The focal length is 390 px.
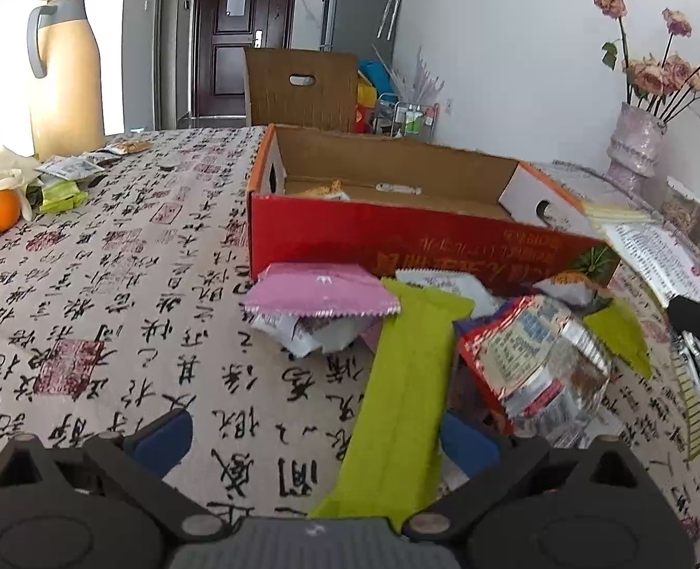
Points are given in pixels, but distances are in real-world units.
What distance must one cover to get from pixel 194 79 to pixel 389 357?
4845mm

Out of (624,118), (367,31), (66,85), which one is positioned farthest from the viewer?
(367,31)

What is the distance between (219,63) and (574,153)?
423.7 centimetres

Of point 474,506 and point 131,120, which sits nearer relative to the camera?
point 474,506

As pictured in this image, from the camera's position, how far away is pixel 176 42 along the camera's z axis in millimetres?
3114

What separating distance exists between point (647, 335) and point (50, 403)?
1.589 feet

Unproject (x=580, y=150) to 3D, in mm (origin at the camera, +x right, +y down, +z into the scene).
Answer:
(733, -431, 1022)

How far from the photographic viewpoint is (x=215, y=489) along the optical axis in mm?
145

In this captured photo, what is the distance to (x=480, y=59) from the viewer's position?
1554mm

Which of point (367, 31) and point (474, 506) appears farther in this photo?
point (367, 31)

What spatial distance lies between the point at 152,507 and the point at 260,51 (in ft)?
4.21

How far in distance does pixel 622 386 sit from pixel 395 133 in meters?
2.10

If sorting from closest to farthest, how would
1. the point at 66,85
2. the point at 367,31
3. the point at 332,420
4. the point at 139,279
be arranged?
1. the point at 332,420
2. the point at 139,279
3. the point at 66,85
4. the point at 367,31

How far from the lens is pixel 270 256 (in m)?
0.26

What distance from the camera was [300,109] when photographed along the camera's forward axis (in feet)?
3.83

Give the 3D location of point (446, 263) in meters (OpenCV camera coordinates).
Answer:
(0.071, -0.016, 0.281)

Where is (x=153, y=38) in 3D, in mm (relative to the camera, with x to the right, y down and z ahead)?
(-1621, -2183, 2556)

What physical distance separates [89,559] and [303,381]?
17.0 cm

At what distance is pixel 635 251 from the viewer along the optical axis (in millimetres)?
193

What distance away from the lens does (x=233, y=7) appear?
3563 mm

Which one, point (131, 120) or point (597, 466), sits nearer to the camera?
point (597, 466)

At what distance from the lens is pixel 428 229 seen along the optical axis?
261mm

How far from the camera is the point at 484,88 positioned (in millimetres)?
1555
